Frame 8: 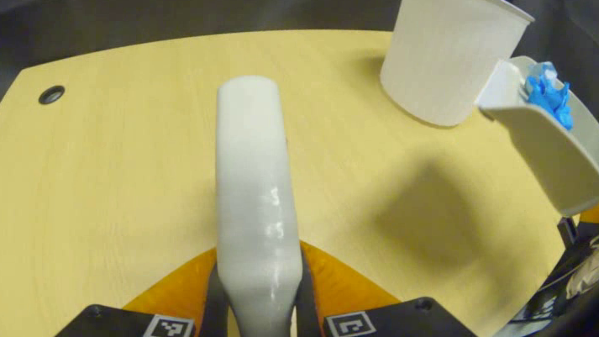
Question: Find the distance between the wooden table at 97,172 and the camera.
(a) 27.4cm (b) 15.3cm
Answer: (a) 27.4cm

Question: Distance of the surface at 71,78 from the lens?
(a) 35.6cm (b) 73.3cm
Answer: (a) 35.6cm

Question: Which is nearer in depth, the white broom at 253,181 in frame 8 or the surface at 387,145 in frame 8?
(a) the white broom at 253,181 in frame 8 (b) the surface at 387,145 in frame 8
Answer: (a) the white broom at 253,181 in frame 8

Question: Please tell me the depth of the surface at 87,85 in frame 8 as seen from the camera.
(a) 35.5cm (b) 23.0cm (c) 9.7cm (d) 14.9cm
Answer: (a) 35.5cm

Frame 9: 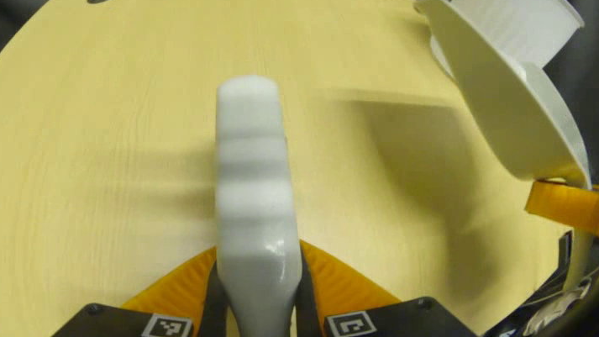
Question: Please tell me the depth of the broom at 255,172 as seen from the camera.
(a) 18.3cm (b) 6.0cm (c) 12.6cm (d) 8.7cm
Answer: (c) 12.6cm

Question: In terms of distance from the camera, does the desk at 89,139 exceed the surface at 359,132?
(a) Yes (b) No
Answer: (b) No

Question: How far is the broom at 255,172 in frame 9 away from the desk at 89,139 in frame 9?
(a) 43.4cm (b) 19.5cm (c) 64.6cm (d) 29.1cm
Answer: (b) 19.5cm

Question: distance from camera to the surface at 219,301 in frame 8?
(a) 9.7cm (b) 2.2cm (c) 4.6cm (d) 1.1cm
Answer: (a) 9.7cm

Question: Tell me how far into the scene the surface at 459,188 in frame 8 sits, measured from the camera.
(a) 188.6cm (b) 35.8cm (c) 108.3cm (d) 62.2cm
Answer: (b) 35.8cm

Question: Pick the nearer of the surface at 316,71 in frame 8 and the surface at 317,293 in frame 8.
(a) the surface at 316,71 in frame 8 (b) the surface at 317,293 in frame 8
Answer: (b) the surface at 317,293 in frame 8

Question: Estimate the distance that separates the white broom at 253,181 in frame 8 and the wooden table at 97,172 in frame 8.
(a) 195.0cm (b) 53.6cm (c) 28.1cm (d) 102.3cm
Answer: (c) 28.1cm

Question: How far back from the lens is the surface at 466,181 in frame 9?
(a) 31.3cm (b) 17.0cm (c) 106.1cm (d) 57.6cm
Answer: (a) 31.3cm

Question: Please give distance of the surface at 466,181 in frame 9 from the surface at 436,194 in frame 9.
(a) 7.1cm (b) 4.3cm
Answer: (a) 7.1cm

